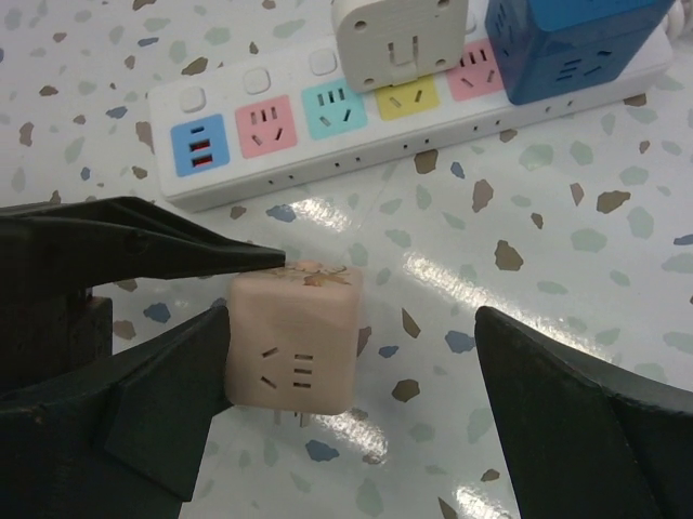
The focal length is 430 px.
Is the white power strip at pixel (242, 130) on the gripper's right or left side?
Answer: left
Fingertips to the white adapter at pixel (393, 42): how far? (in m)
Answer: about 0.144 meters
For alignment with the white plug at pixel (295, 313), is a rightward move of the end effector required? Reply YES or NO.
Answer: NO
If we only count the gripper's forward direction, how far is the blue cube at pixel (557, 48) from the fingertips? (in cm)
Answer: about 11.3 centimeters
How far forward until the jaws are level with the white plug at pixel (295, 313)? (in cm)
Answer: about 1.6 centimeters
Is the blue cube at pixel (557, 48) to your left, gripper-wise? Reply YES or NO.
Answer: NO
